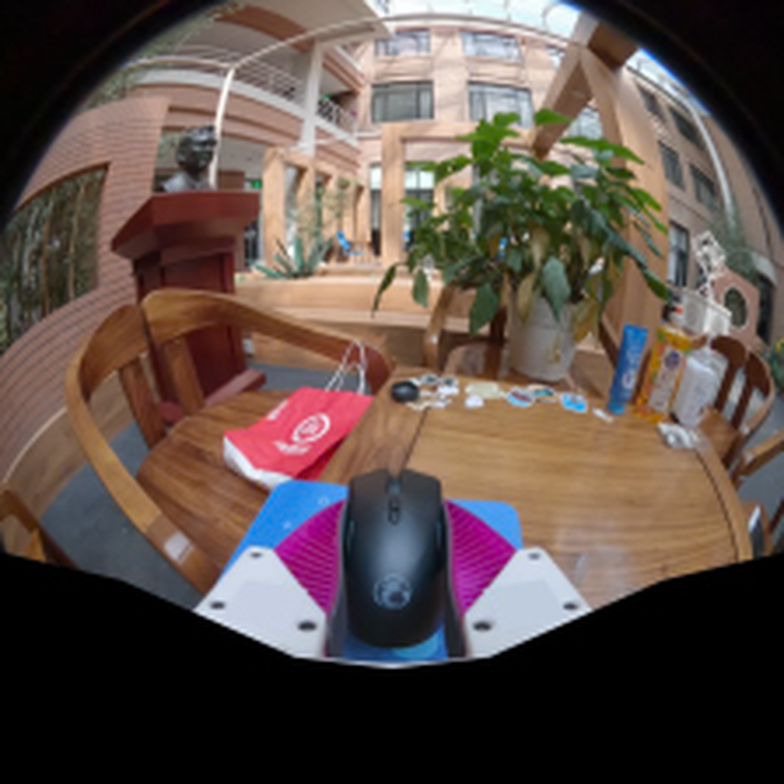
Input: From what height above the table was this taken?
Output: 0.245 metres
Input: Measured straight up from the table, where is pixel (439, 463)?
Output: 0.000 metres
